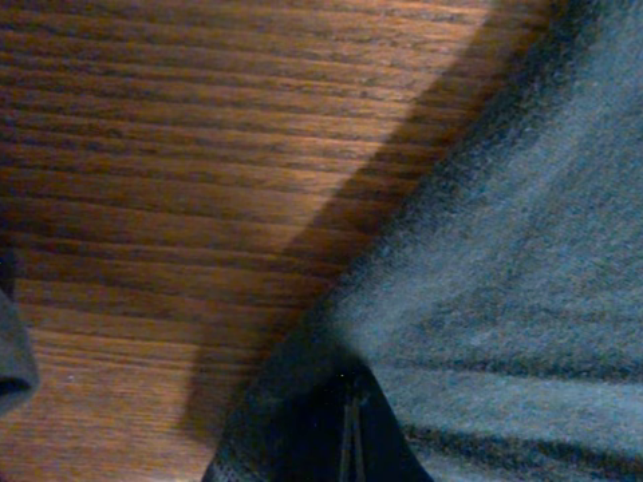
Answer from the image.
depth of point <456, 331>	0.089 metres
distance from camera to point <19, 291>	0.097 metres
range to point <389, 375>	0.094 metres
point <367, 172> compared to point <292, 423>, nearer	point <367, 172>
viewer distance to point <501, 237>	0.081 metres
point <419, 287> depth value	0.086 metres
